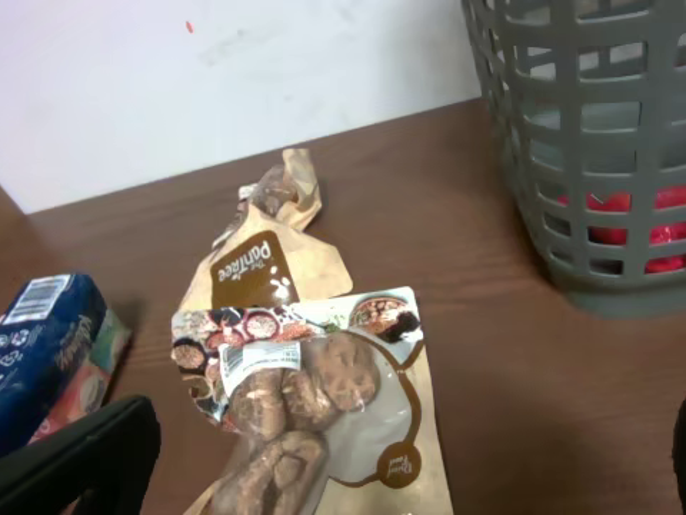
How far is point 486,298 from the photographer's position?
0.323 m

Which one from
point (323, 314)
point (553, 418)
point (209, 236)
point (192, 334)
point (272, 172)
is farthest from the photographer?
point (209, 236)

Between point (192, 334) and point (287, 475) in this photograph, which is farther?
point (192, 334)

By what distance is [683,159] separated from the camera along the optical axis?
190mm

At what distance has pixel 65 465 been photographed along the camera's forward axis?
0.237 feet

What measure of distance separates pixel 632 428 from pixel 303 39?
518 mm

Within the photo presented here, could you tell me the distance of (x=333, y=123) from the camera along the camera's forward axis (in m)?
0.619

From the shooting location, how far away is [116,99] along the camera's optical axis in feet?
2.014

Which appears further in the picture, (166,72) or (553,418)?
(166,72)

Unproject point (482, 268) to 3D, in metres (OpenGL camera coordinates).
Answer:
(0.106, -0.008, -0.347)

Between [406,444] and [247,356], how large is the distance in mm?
99

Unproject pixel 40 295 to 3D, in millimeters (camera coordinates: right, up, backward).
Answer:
(-222, -28, -357)

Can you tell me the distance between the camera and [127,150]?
0.658 m

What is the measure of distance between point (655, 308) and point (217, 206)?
45.4 centimetres

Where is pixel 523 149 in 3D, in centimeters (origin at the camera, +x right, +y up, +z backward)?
(8.7, 5.2, -21.7)

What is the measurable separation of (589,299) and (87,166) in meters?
0.664

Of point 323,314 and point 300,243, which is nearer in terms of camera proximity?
point 323,314

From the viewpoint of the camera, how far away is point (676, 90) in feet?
0.528

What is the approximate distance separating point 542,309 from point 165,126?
21.20 inches

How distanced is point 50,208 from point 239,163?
30.9 centimetres

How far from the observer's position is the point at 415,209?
433mm

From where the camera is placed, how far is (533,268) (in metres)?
0.330

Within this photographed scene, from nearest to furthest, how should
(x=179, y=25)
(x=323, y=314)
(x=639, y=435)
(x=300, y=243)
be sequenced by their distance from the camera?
1. (x=639, y=435)
2. (x=323, y=314)
3. (x=300, y=243)
4. (x=179, y=25)
